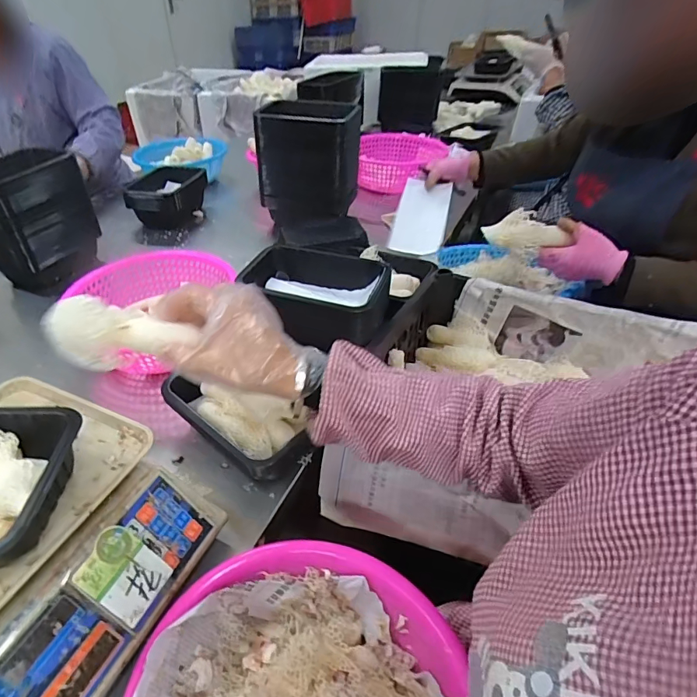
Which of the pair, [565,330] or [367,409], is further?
[565,330]

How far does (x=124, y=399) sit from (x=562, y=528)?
1.980ft

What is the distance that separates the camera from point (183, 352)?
0.362 meters

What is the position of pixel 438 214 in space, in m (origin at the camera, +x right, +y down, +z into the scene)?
(0.202, -0.314, 1.100)

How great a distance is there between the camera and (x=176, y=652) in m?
0.360

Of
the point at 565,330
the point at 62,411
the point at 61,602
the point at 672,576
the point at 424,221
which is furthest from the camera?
the point at 424,221

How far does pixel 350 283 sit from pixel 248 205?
1.905ft

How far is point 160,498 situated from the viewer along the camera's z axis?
0.416 m

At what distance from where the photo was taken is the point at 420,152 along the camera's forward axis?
4.671ft

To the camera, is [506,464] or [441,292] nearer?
[506,464]

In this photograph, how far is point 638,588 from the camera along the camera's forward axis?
23.4 centimetres

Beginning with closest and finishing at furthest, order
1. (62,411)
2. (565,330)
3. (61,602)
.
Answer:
1. (61,602)
2. (62,411)
3. (565,330)

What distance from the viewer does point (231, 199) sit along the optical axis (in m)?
1.245

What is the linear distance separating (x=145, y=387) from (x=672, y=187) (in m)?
0.830

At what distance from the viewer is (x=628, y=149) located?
74.5 cm

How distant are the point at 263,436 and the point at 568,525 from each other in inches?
13.48

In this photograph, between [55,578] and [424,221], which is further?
[424,221]

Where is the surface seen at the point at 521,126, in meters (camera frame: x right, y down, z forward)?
(0.534, -0.701, 1.537)

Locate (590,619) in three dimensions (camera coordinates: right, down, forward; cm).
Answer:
(12.5, 14.3, 23.8)

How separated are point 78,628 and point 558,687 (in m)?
0.357

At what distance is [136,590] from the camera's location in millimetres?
369

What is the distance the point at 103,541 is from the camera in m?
0.365

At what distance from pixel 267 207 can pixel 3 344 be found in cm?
66.8
